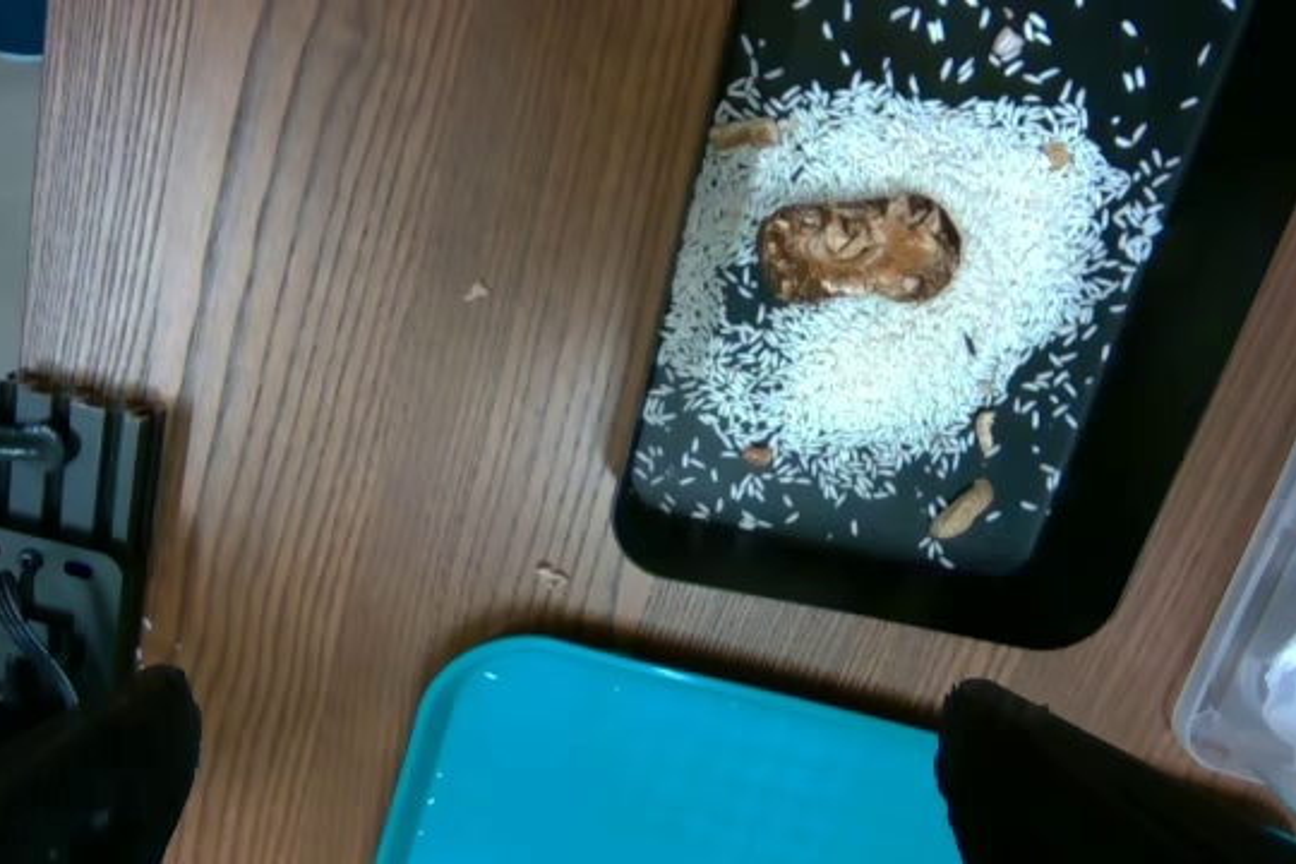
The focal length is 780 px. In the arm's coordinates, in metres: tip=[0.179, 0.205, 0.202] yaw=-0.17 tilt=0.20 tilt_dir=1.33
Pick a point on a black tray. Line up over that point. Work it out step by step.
Black tray: at (1035, 596)
Where the gripper would land: (562, 381)
Error right in the image: about 0.187 m
Error up in the image: about -0.081 m
Image right, in the arm's axes = (cos(yaw), sin(yaw)) = (cos(-0.17), sin(-0.17)) = (0.986, -0.169)
Image up, in the arm's axes = (-sin(yaw), cos(yaw)) = (0.169, 0.986)
Move = error right * image right + error up * image up = 0.187 * (0.986, -0.169) + (-0.081) * (0.169, 0.986) = (0.171, -0.111) m
New position = tip + move = (0.179, 0.205) + (0.171, -0.111) = (0.350, 0.094) m
Length of the move = sqrt(0.171^2 + (-0.111)^2) = 0.204 m
Lined up already (within 0.02 m)? 0.204 >= 0.02, so no
